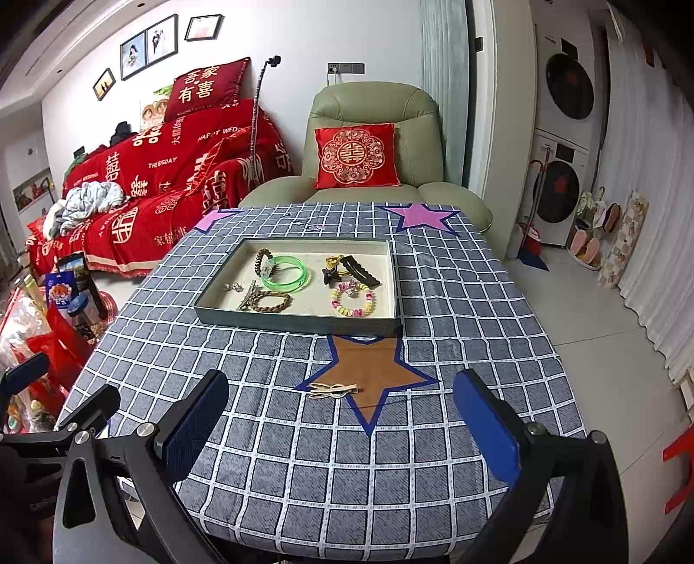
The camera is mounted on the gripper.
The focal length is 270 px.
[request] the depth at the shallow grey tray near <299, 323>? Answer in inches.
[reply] 13.4
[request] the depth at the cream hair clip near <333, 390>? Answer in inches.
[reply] 11.2
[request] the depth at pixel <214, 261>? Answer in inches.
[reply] 20.1
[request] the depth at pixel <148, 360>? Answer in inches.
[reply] 12.4
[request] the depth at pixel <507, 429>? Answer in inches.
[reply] 2.5
